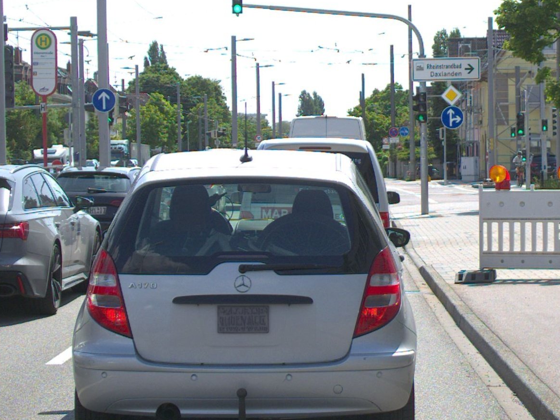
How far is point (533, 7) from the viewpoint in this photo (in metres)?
44.9

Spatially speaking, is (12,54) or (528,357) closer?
(528,357)

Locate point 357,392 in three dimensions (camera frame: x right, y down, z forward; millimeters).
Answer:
(373, 867, 7843)

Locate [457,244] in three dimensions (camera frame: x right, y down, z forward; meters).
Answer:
(3.09, 0.60, 28.67)

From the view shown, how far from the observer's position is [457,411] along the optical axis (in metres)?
10.2

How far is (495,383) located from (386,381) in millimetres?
3734

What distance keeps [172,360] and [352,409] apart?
0.89 metres

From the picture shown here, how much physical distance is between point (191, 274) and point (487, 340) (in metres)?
6.25

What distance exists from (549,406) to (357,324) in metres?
2.39

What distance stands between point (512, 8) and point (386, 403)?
129 ft

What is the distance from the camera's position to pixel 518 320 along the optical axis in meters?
14.5

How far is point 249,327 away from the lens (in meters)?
7.99

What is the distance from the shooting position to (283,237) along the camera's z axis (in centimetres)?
881

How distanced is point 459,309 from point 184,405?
953 cm

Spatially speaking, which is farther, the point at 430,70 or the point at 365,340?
the point at 430,70

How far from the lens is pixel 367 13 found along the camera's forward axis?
43218 millimetres

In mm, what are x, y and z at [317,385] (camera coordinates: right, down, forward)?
(180, 832, 7841)

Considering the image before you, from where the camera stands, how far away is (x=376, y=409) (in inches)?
309

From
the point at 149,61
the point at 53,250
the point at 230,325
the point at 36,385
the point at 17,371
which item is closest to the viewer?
the point at 230,325

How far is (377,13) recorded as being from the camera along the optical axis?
142ft

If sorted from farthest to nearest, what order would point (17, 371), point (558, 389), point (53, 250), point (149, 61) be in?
point (149, 61), point (53, 250), point (17, 371), point (558, 389)

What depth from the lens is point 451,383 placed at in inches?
451

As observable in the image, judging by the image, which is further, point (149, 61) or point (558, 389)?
point (149, 61)
